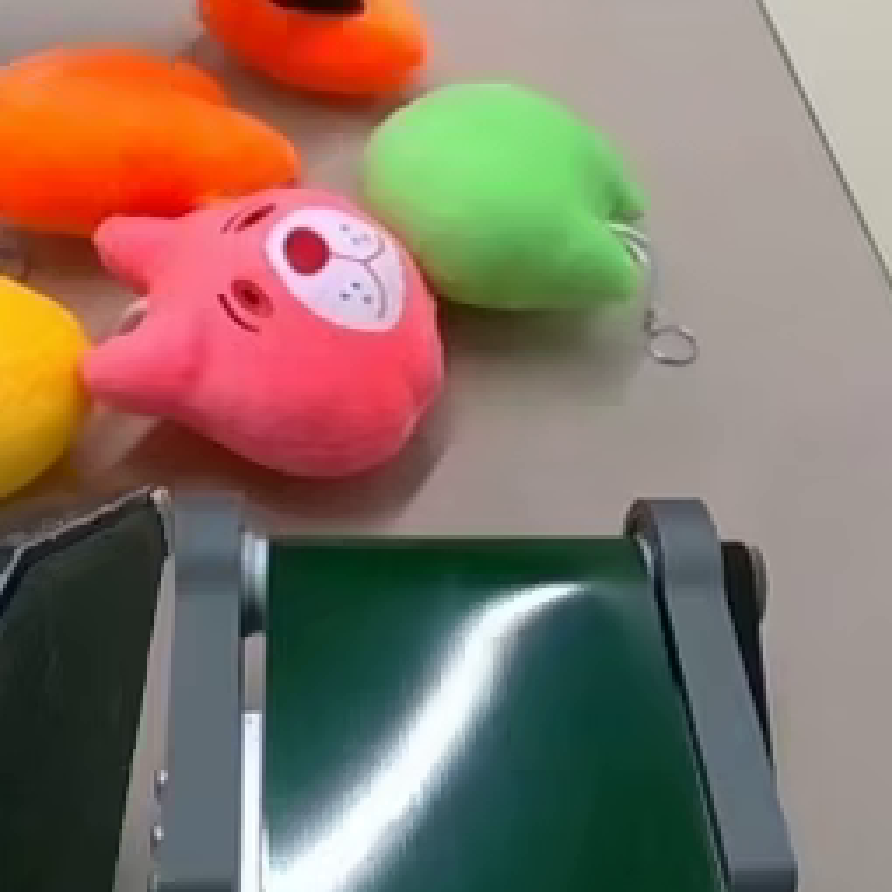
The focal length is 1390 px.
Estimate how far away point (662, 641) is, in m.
0.270
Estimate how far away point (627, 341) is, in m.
0.424
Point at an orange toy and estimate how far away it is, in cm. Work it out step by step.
Location: (365, 50)
Endpoints: (208, 31), (425, 31)
Size in the image = 425 − 208 = 217 px
Actual size ≈ 7.6 cm
Depth = focal length × actual size ÷ size in the image = 1390 × 7.6 ÷ 217 = 48.7 cm
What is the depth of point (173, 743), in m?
0.240
